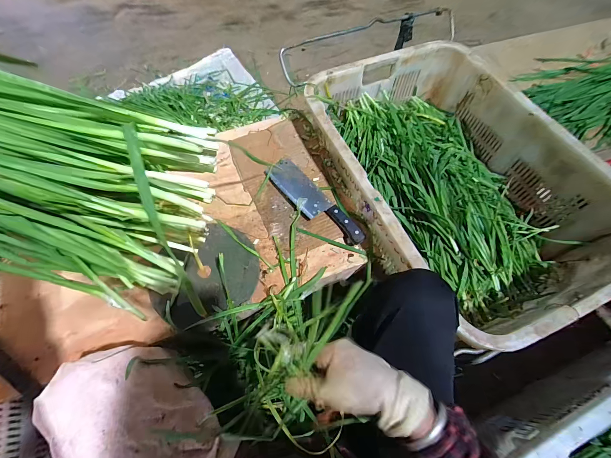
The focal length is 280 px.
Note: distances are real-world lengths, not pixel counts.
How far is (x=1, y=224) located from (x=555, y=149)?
882 millimetres

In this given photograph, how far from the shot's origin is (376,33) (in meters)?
1.18

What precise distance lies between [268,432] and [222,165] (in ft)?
1.76

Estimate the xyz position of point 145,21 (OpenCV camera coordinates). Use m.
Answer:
(-0.735, -0.952, 1.284)

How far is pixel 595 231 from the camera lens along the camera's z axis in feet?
1.82

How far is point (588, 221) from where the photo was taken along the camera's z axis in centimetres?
56.2

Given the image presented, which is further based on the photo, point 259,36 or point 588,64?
point 259,36

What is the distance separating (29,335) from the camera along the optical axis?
492 millimetres

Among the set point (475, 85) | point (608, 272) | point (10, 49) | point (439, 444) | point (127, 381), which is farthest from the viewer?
point (10, 49)

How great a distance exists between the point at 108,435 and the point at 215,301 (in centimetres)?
23.0

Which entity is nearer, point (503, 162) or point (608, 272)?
point (608, 272)

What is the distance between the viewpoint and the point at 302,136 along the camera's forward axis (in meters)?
0.70

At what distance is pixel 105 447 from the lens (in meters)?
0.33

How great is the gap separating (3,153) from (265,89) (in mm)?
1044

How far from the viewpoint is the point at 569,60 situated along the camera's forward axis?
76.5 centimetres

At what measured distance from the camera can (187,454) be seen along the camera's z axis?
36.2 cm

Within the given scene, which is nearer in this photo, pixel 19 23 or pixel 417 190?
pixel 417 190

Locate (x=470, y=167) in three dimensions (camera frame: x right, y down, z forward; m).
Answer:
(0.401, -0.151, 0.682)

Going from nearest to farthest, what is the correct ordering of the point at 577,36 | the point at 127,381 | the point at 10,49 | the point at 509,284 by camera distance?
the point at 127,381 → the point at 509,284 → the point at 577,36 → the point at 10,49

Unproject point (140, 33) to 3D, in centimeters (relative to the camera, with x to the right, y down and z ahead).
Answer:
(-72.7, -86.3, 123.9)

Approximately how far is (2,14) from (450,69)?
201.8 cm

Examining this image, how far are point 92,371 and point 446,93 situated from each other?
976 millimetres

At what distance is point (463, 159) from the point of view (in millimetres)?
691
